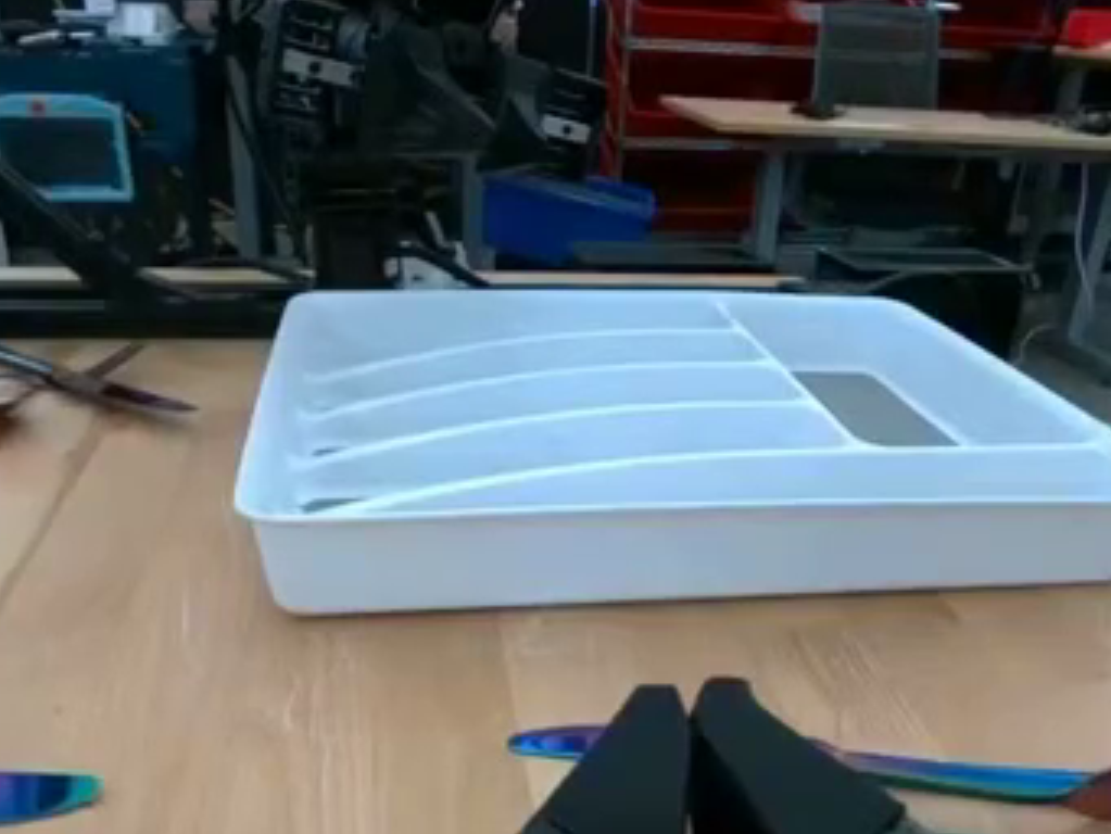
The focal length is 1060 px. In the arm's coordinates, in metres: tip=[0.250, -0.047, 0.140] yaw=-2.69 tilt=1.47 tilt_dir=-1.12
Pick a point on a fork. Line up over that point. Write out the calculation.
Fork: at (1096, 809)
Where the gripper would land: below the image
Error right in the image ≈ 0.158 m
Error up in the image ≈ 0.172 m
Image right, in the arm's axes = (cos(yaw), sin(yaw)) = (cos(-2.69), sin(-2.69)) = (-0.900, -0.436)
Image up, in the arm's axes = (-sin(yaw), cos(yaw)) = (0.436, -0.900)
Move = error right × image right + error up × image up = 0.158 × (-0.900, -0.436) + 0.172 × (0.436, -0.900) = (-0.067, -0.224) m
New position = tip + move = (0.250, -0.047) + (-0.067, -0.224) = (0.183, -0.271) m
Length of the move = √((-0.067)² + (-0.224)²) = 0.234 m
Lined up already (within 0.02 m)? 0.234 ≥ 0.02, so no
